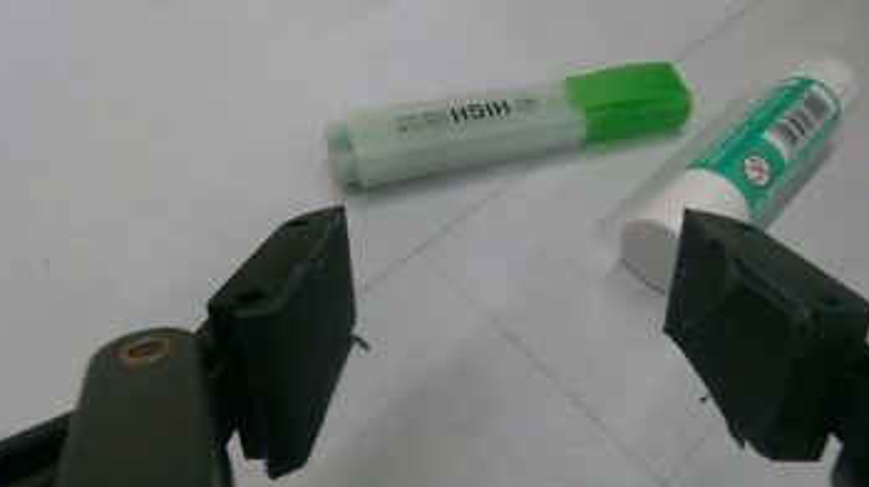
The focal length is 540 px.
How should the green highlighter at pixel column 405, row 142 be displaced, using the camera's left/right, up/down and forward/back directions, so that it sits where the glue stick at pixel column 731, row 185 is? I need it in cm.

right: 9 cm, down: 2 cm, back: 2 cm

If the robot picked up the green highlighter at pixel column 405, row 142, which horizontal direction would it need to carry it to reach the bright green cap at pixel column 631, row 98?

right

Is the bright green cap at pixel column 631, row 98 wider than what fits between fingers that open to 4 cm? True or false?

false

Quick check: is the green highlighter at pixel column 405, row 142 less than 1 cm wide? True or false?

false

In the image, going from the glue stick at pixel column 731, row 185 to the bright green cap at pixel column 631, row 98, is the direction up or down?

up

